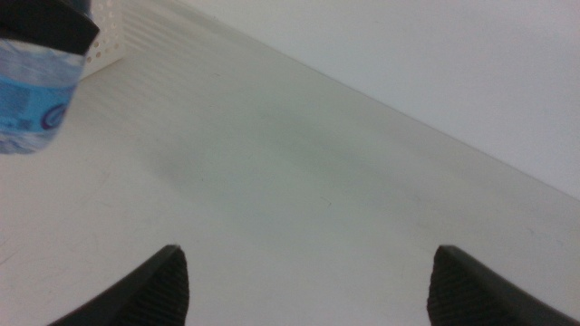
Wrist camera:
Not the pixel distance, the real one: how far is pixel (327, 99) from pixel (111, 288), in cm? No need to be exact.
around 54 centimetres

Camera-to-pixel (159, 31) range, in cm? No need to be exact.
around 68 centimetres

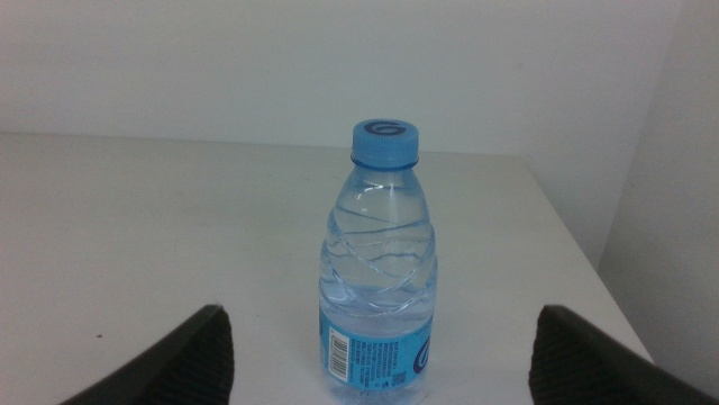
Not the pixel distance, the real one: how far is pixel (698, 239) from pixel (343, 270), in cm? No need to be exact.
around 44 centimetres

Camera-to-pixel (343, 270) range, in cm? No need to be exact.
around 25 centimetres

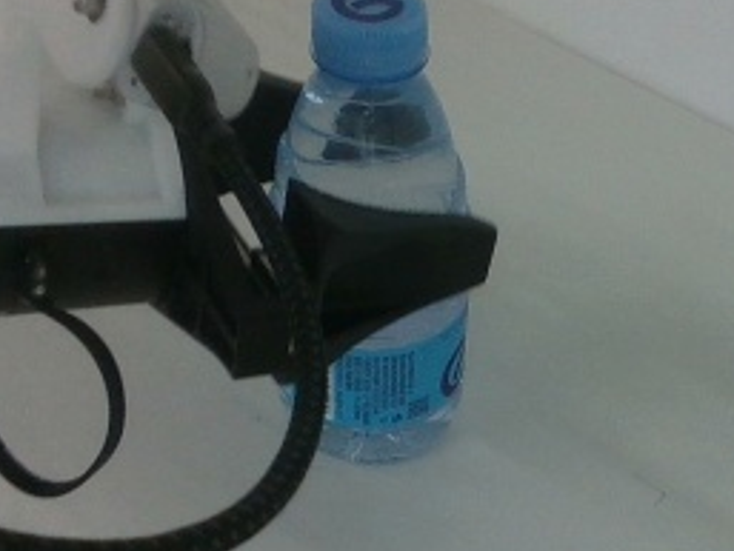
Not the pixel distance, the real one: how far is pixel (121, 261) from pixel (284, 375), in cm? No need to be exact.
around 5 centimetres

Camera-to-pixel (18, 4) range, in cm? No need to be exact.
around 31 centimetres

